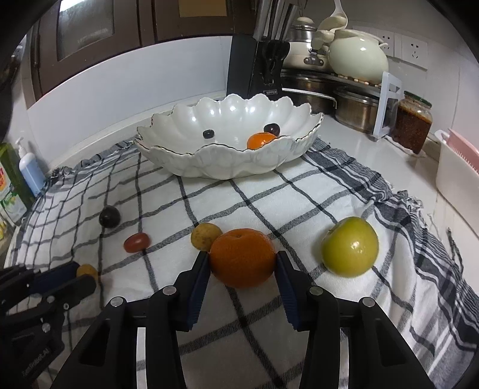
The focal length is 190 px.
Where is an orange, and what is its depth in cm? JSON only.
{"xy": [243, 254], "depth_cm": 10.9}
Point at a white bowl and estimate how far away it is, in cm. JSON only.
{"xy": [173, 142], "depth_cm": 29.7}
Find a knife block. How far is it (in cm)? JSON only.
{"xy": [247, 69], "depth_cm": 33.0}
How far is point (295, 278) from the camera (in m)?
0.088
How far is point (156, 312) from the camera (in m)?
0.061
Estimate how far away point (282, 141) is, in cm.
15.9
